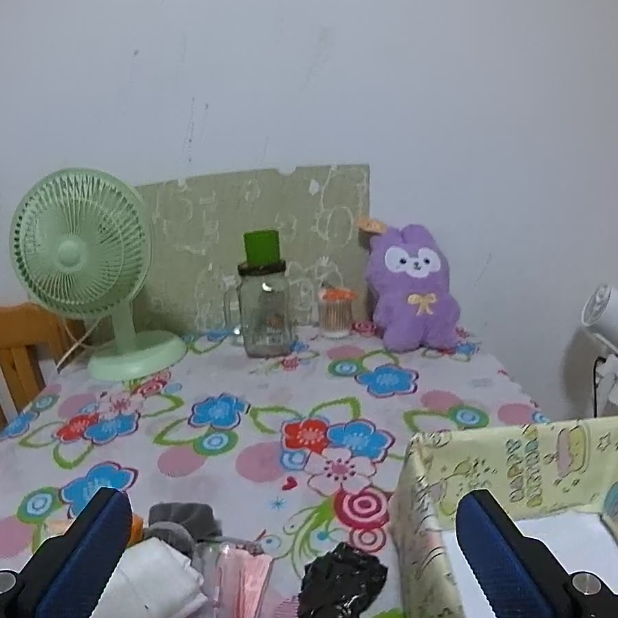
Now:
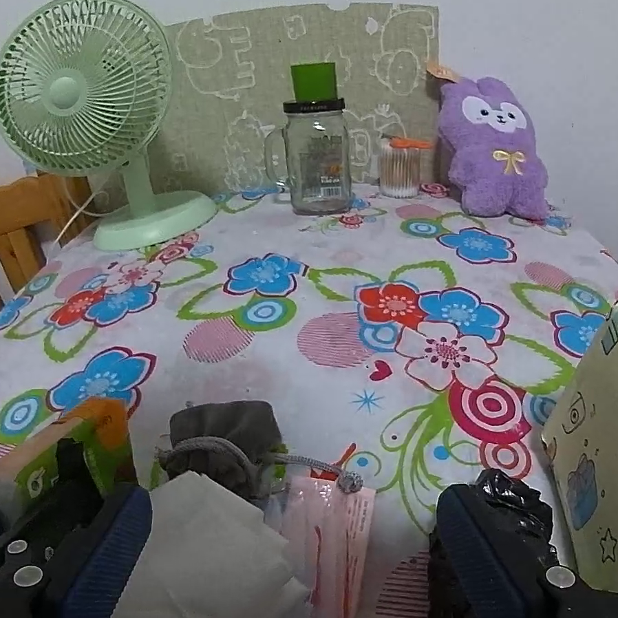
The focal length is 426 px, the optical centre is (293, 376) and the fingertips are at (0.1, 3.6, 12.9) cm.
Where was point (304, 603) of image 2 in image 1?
[212, 607]
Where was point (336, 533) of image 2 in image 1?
[233, 570]
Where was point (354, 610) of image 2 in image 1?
out of view
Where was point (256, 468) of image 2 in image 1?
[199, 543]
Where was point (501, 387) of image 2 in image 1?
[374, 492]
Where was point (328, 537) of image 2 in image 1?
[227, 571]
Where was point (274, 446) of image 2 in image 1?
[212, 531]
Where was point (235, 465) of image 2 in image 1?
[183, 539]
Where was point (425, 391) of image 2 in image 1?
[318, 496]
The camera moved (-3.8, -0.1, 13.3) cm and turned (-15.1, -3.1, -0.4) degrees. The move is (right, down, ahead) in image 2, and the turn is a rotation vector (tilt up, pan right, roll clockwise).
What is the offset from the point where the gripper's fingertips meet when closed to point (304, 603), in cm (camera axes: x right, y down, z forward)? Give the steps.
In image 1: (212, 607)
Lens distortion: too large to triangulate
Estimated depth ~ 15.4 cm
Right of the camera ~ 0.5 cm
Down from the camera ~ 9.1 cm
From the fingertips = (right, down, depth) - fingertips = (0.5, 9.1, 15.4) - (0.1, 3.6, 12.9) = (0.4, 5.5, 2.5) cm
Is that point where the fingertips would close? no
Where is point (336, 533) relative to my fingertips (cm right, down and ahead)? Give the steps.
In image 1: (233, 570)
Lens distortion: too large to triangulate
Estimated depth ~ 17.6 cm
Right of the camera ~ 1.9 cm
Down from the camera ~ 6.8 cm
From the fingertips = (right, down, depth) - fingertips = (1.9, 6.8, 17.6) - (0.1, 3.6, 12.9) = (1.8, 3.2, 4.7) cm
Is that point where the fingertips would close? no
